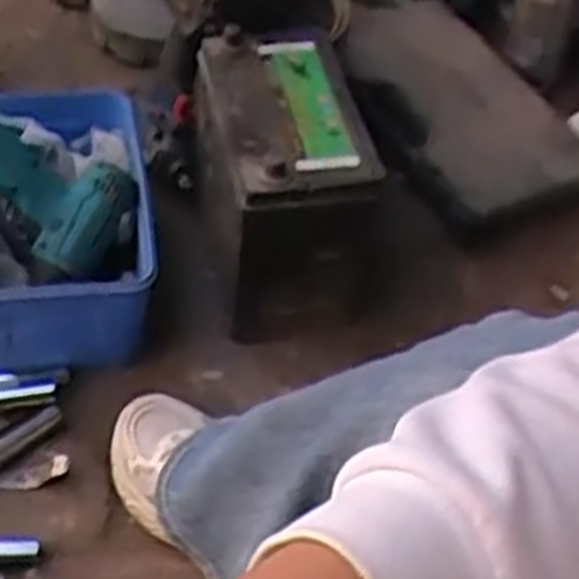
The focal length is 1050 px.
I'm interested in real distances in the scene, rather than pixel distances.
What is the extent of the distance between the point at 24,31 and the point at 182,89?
24.9 cm

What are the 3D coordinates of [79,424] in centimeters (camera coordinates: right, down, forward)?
(-17.6, 11.4, 87.1)

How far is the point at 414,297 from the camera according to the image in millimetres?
1058

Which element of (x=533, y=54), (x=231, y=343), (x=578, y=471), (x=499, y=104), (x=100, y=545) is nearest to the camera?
(x=578, y=471)

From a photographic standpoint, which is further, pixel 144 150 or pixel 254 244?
pixel 144 150

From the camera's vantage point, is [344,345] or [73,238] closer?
[73,238]

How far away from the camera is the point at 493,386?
1.079 feet

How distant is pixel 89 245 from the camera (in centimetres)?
91.8

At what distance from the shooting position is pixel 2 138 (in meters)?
0.885

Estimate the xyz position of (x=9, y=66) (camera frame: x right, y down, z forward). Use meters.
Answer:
(-0.298, -0.237, 1.105)

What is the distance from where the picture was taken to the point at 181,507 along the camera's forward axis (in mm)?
681

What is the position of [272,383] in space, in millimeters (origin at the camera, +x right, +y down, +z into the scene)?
(-16, 87, 974)

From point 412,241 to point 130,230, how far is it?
0.921 feet

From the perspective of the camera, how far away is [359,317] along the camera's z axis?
1006 millimetres

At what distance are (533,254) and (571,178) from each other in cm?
9.5

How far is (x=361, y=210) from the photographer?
917 millimetres

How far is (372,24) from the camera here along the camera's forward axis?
3.773 ft

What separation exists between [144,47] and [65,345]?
13.59 inches

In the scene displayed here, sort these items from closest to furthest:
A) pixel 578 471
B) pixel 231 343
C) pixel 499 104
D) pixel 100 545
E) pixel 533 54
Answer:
1. pixel 578 471
2. pixel 100 545
3. pixel 231 343
4. pixel 499 104
5. pixel 533 54

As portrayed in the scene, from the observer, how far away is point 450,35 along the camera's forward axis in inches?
43.76

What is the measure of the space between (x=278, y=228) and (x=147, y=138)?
0.190 metres

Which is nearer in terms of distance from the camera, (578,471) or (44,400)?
(578,471)

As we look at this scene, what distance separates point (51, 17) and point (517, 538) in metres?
0.962
